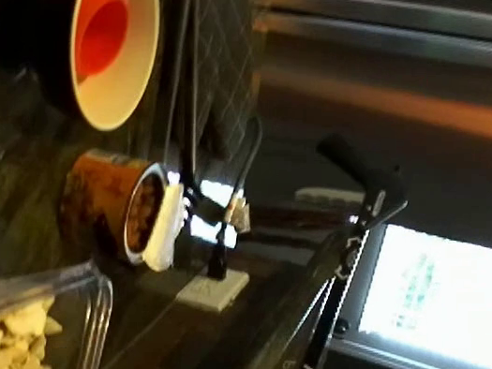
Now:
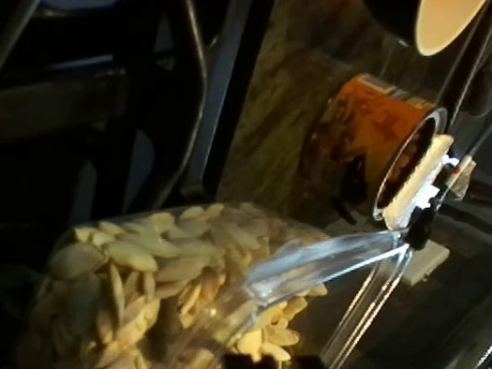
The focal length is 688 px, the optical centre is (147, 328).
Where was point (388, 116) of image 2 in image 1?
[114, 179]
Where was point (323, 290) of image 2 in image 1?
[58, 327]
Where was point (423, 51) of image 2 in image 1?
[102, 126]
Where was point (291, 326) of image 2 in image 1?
[45, 362]
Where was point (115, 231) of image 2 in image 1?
out of view
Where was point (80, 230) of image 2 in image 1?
out of view
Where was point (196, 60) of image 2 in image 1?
out of view
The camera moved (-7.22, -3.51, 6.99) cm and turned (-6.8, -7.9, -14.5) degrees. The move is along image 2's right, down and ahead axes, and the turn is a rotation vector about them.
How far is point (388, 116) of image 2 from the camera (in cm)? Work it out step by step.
In image 1: (114, 179)
Lens distortion: small
Corrected for the turn = (114, 179) rotated by (6.8, 7.9, 14.5) degrees = (259, 99)
Disparity in x = 259 - 388 = -129 px
Pixels from centre = 259 - 147 = 112 px
Depth = (focal length * move right - pixels from centre * move ahead) / disparity = (688 * (-7.22) - 112 * 6.99) / (-129) = (-4967.36 - 782.88) / (-129) = -5750.24 / (-129) = 44.6 cm
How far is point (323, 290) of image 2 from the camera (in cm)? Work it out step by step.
In image 1: (58, 327)
Lens distortion: small
Corrected for the turn = (58, 327) rotated by (6.8, 7.9, 14.5) degrees = (166, 236)
Disparity in x = 166 - 323 = -157 px
Pixels from centre = 166 - 147 = 19 px
Depth = (focal length * move right - pixels from centre * move ahead) / disparity = (688 * (-7.22) - 19 * 6.99) / (-157) = (-4967.36 - 132.81) / (-157) = -5100.17 / (-157) = 32.5 cm
